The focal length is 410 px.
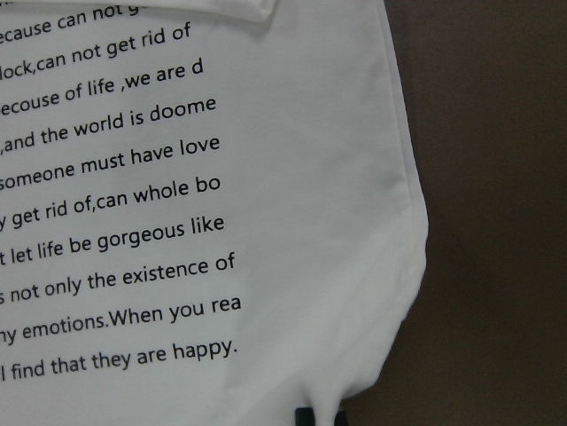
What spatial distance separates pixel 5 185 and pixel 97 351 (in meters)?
0.11

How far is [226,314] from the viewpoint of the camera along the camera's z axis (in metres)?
0.22

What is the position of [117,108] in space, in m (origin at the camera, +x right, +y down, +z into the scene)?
(-0.096, -0.059, 0.235)

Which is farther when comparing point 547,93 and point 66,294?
point 66,294

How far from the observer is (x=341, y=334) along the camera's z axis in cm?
19.6

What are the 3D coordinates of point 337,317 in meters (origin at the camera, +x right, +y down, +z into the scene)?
(0.026, 0.052, 0.203)

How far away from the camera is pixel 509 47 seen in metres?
0.21

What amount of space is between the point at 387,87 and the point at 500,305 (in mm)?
125

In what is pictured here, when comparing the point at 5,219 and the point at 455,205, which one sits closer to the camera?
the point at 455,205

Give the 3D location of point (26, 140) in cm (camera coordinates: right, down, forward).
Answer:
(-15.4, -4.2, 24.3)

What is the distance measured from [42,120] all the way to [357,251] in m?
0.20

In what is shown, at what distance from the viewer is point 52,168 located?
23.9cm

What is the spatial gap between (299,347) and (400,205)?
8.9 centimetres

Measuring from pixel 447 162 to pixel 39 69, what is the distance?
24.0 centimetres

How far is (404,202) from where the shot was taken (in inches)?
8.30

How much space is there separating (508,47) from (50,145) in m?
0.26

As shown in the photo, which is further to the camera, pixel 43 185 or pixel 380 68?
pixel 43 185

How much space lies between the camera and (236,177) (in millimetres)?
224

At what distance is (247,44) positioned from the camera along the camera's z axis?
226 mm

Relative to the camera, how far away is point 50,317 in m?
0.23

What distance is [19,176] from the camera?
0.24m
